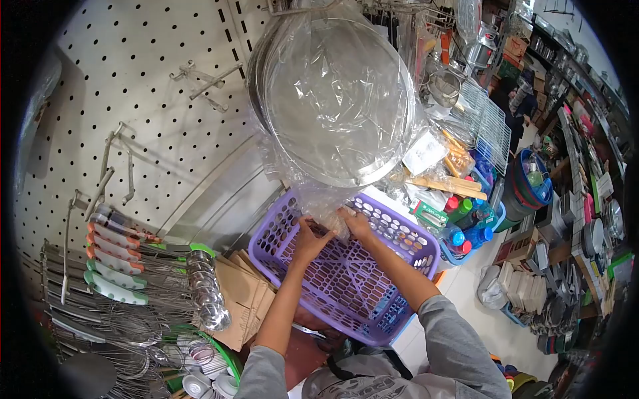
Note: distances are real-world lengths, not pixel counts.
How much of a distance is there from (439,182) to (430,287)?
39.8 cm

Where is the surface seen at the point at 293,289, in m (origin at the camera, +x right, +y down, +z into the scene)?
(-0.075, 0.196, 0.420)

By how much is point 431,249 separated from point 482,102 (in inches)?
35.34

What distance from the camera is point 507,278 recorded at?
0.958 metres

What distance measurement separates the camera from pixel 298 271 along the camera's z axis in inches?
17.63

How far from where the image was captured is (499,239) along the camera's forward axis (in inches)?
52.11

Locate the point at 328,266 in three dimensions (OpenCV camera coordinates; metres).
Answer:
(0.003, 0.200, 0.604)

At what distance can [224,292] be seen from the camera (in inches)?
16.54

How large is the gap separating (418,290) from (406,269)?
0.185 ft

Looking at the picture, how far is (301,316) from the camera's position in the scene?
1.757 ft

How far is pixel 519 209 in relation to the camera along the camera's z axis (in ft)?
2.709

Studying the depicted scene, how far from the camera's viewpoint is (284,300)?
395 mm

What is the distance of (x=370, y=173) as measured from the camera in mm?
349

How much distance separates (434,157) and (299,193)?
21.37 inches

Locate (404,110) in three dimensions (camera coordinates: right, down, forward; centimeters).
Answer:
(14.6, -17.4, 34.4)

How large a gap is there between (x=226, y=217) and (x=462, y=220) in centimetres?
83.8

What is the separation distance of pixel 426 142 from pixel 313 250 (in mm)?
562

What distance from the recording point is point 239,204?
1.707 feet
